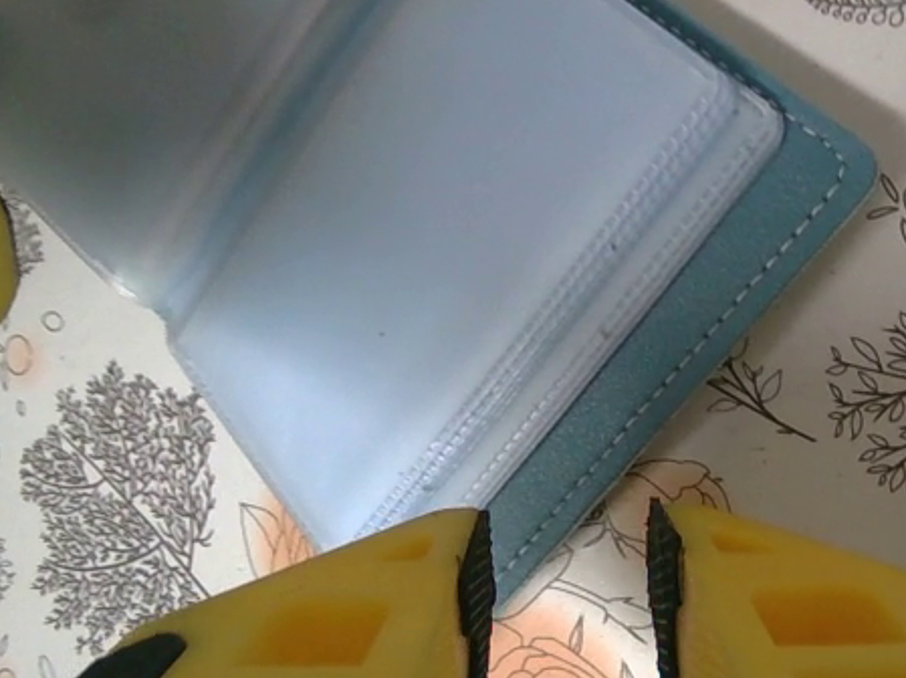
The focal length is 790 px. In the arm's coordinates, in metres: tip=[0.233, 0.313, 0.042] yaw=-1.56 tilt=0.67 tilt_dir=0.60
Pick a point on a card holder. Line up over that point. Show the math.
Card holder: pixel (656, 344)
Where the gripper would land: (623, 506)
Offset right in the image ≈ 0.007 m
Offset up in the image ≈ 0.023 m
Image right, in the arm's axes = (cos(yaw), sin(yaw)) = (cos(-1.56), sin(-1.56)) = (0.011, -1.000)
Image up, in the arm's axes = (-sin(yaw), cos(yaw)) = (1.000, 0.011)
Move = offset right * image right + offset up * image up = 0.007 * (0.011, -1.000) + 0.023 * (1.000, 0.011) = (0.023, -0.007) m
Goal = tip + move = (0.233, 0.313) + (0.023, -0.007) = (0.256, 0.306) m
Length of the move = sqrt(0.023^2 + (-0.007)^2) = 0.024 m
Already lined up (within 0.02 m)? 0.024 >= 0.02, so no
